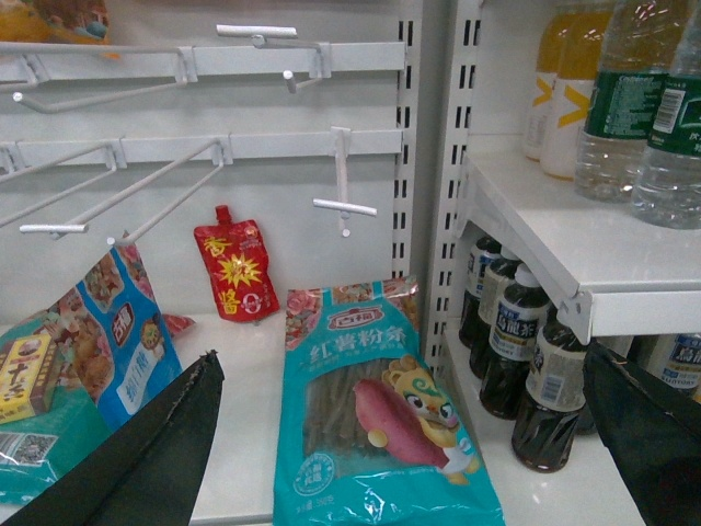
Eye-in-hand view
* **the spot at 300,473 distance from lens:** 42 cm.
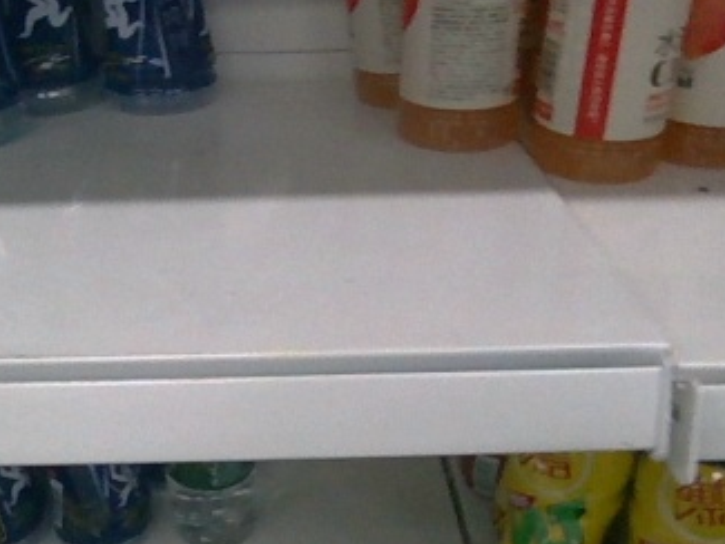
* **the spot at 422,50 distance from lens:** 46 cm.
